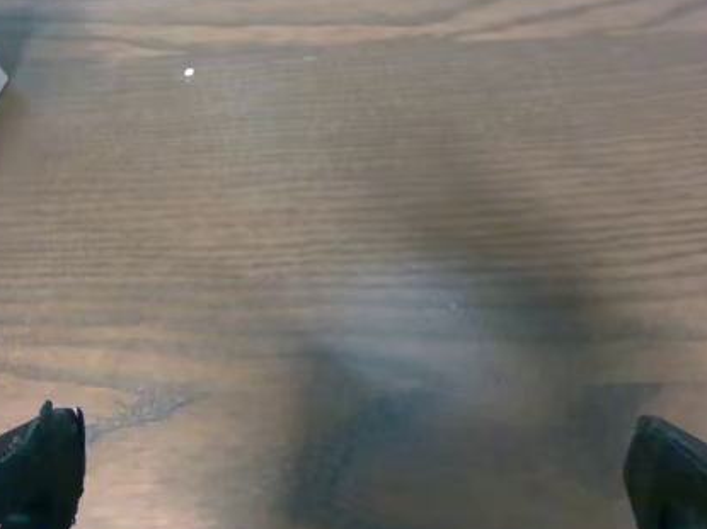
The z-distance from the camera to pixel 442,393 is 0.190 m.
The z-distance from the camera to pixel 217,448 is 0.185 m.
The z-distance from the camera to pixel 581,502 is 0.171 m.
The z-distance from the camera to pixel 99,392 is 0.196 m.
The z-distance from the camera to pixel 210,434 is 0.187 m.
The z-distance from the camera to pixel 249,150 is 0.249 m.
